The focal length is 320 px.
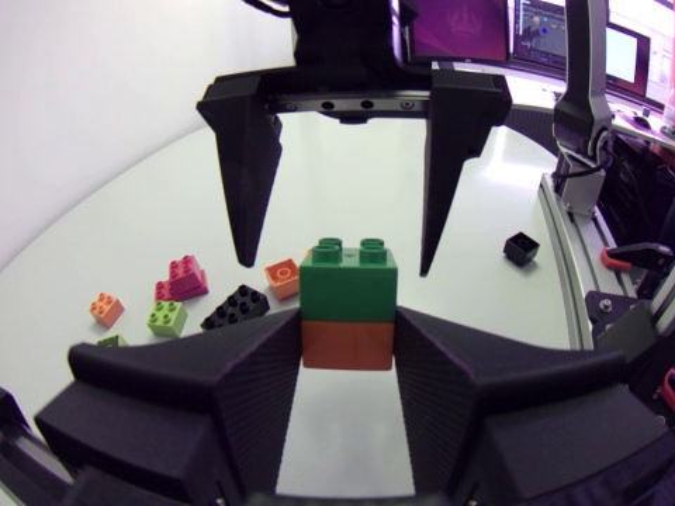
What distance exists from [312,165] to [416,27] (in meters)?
0.899

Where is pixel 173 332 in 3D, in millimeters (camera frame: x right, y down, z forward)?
(-157, 79, 273)

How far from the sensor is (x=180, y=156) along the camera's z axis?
0.662 metres

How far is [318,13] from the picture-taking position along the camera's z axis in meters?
0.113

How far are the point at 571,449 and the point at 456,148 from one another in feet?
0.367

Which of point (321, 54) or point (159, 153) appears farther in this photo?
point (159, 153)

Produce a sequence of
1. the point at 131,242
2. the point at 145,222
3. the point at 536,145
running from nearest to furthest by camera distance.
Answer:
1. the point at 131,242
2. the point at 145,222
3. the point at 536,145

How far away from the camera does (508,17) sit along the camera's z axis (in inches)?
43.86

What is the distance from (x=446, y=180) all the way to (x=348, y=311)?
0.207ft

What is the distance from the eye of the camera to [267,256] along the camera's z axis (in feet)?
1.214

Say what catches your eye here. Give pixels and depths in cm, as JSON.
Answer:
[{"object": "green brick", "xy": [349, 276], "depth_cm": 10.4}, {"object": "orange brick", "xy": [348, 346], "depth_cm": 10.8}]

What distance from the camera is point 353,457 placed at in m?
0.192

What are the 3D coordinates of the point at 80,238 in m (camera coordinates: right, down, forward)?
(-0.451, -0.015, 0.427)

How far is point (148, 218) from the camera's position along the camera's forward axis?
1.500ft

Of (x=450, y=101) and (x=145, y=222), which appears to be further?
(x=145, y=222)

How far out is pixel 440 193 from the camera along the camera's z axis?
11.9 centimetres

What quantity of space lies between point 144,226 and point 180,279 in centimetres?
20.9

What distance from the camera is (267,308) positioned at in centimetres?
30.3
